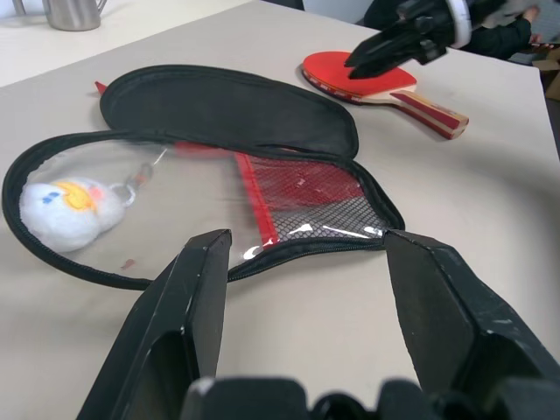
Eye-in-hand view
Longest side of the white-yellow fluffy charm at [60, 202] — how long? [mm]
It comes to about 62 mm.
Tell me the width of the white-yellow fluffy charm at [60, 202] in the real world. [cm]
It's about 4.4 cm across.
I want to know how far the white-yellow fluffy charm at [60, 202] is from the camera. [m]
0.205 m or so.
